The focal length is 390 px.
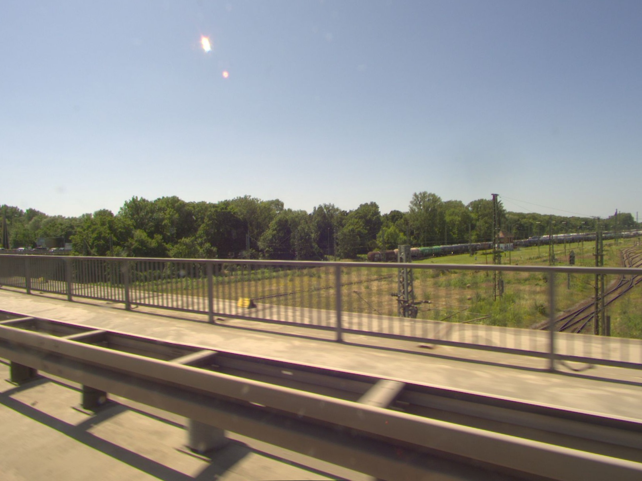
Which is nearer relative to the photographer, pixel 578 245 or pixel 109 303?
pixel 109 303

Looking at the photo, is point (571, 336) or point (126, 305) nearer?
point (126, 305)

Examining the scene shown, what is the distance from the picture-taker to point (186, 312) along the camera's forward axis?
7099 millimetres

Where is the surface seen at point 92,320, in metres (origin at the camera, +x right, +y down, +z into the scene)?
(-3.92, 1.32, 6.56)

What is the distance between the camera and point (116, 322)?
6452 mm

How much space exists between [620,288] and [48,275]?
261 feet

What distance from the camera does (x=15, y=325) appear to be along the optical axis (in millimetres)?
3875

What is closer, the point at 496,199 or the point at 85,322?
the point at 85,322

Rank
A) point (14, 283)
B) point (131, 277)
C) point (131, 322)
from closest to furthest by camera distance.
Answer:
point (131, 322) → point (131, 277) → point (14, 283)

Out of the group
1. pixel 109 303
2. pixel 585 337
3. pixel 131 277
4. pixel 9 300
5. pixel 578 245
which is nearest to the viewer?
pixel 131 277

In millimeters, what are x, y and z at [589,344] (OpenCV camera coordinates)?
(21778, 8188, 32923)

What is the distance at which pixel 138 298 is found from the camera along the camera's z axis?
8.48 m

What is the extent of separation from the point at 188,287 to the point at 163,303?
191 cm

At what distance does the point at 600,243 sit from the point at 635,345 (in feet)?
31.4

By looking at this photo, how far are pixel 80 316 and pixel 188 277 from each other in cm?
224

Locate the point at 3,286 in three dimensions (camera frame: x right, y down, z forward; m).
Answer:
(-9.61, 1.33, 11.45)

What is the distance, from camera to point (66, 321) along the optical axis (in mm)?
6555

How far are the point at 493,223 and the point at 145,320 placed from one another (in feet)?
175

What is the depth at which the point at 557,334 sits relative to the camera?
38.1m

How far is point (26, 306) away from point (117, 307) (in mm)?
2226

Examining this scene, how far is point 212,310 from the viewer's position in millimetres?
6221

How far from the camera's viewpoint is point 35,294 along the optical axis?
9809 mm

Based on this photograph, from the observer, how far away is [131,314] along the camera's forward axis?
696cm
